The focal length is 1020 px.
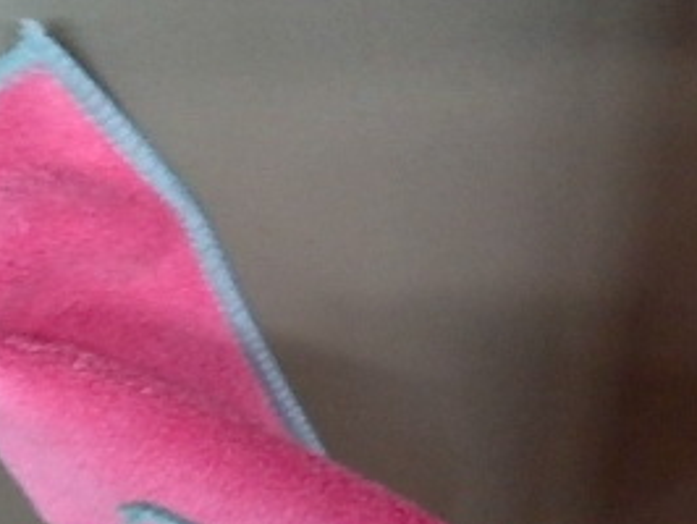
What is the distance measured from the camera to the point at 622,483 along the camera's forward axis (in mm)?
265

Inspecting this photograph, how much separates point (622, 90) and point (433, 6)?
0.047m

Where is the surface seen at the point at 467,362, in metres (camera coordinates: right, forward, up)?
(0.029, 0.245, -0.025)

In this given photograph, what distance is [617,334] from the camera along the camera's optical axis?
24.9cm

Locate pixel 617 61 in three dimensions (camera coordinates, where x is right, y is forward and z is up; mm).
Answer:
(59, 223, 43)

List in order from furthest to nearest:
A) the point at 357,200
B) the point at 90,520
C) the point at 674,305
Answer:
the point at 674,305
the point at 357,200
the point at 90,520

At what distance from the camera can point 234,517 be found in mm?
193

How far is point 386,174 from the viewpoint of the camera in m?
0.225

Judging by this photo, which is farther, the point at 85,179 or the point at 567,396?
the point at 567,396

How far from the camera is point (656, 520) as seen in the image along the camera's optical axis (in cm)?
27.2

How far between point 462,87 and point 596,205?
43mm

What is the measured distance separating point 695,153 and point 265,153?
0.323ft

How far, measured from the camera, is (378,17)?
21.3 cm

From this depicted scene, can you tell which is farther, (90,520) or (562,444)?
(562,444)

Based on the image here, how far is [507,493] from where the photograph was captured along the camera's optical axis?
26.1 centimetres

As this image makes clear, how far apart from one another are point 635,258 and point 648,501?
0.073 metres

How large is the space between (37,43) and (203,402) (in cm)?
8.0

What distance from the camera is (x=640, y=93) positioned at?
22.7cm

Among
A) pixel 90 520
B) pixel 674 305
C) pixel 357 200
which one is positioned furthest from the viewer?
pixel 674 305

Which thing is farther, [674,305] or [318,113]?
[674,305]

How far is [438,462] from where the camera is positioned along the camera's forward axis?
0.255 metres

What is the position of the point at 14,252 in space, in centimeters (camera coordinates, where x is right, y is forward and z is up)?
(-6.8, 21.1, 0.2)

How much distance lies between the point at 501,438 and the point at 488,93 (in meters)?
0.088
